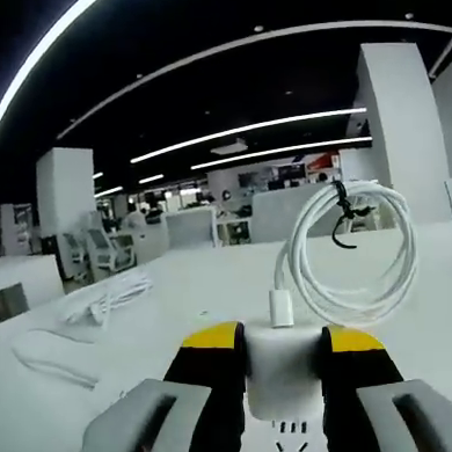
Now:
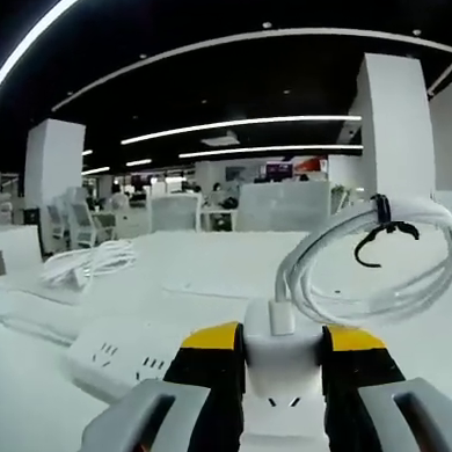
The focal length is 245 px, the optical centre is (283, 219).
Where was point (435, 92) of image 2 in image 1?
[436, 74]
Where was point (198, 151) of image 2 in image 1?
[209, 161]
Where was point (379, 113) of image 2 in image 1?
[383, 102]
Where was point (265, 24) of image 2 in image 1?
[257, 28]
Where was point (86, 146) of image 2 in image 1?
[96, 169]
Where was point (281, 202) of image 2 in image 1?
[295, 206]
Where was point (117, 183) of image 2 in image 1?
[132, 202]
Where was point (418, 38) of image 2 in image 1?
[411, 22]
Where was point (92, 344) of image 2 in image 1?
[113, 386]
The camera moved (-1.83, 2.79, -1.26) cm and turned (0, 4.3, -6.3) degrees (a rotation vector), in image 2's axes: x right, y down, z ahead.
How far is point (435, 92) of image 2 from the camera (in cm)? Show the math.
Match in image 1: (436, 74)
Lens distortion: too large to triangulate
Depth by eye: about 290.7 cm
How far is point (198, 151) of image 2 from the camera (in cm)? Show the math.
Match in image 1: (209, 161)
Lens distortion: too large to triangulate
Depth by eye: about 443.3 cm
